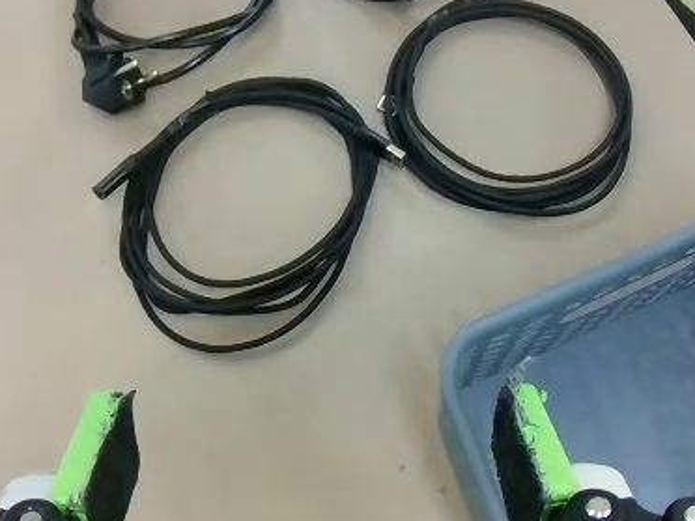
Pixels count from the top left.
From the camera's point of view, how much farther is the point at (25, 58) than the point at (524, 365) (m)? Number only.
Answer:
0.084
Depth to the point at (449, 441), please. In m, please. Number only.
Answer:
0.350
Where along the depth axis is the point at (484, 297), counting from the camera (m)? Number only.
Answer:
0.392
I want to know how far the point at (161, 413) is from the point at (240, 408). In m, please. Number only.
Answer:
0.047
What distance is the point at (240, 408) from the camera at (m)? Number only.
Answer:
0.375
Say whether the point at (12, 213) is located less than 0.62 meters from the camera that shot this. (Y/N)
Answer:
Y
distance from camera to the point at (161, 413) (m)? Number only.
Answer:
0.374
